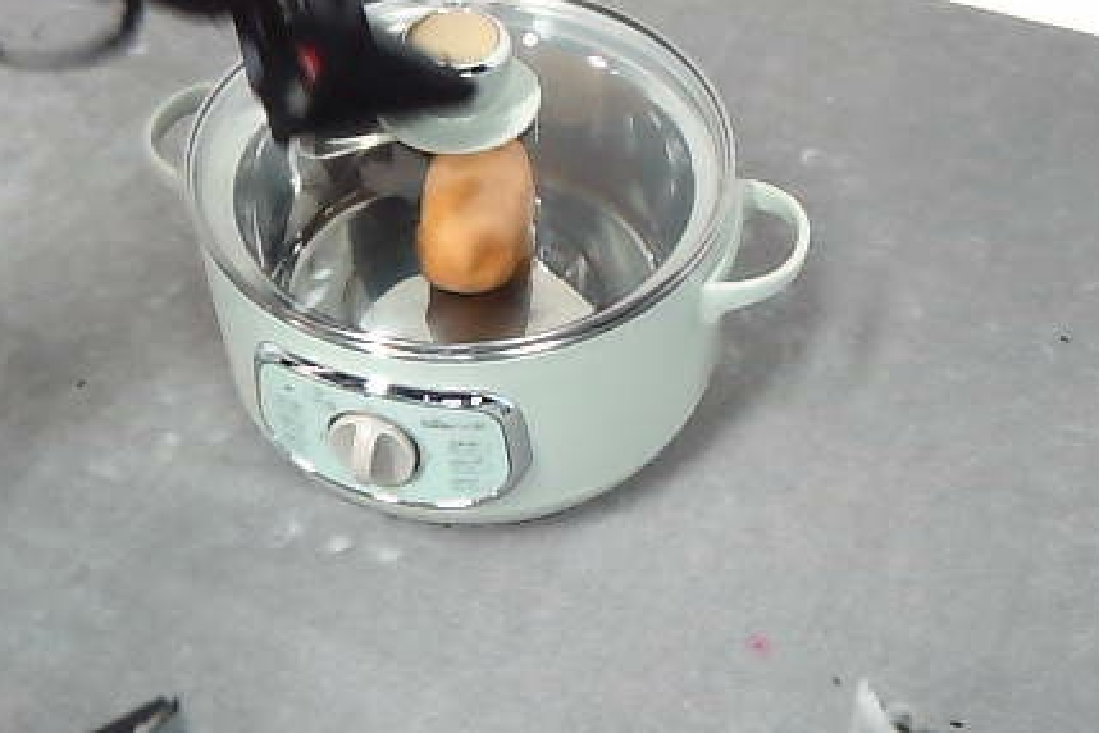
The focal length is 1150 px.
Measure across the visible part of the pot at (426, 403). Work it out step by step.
Physical size ≈ 24.2 cm
Edge pixels: (232, 366), (731, 133)
Size in the image = √((731 − 232)² + (366 − 133)²) = 551 px
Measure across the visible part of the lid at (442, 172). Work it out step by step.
Physical size ≈ 23.8 cm
Edge pixels: (188, 172), (733, 172)
Size in the image = 733 − 188 = 545 px
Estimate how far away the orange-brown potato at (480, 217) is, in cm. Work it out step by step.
Physical size ≈ 5.2 cm
Edge pixels: (421, 217), (531, 217)
Size in the image = 531 − 421 = 110 px
Distance = focal length × physical size / size in the image = 1150 × 5.2 / 110 = 54.4 cm
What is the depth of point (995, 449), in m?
0.580
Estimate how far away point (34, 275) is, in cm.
65.4
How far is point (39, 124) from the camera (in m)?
0.727
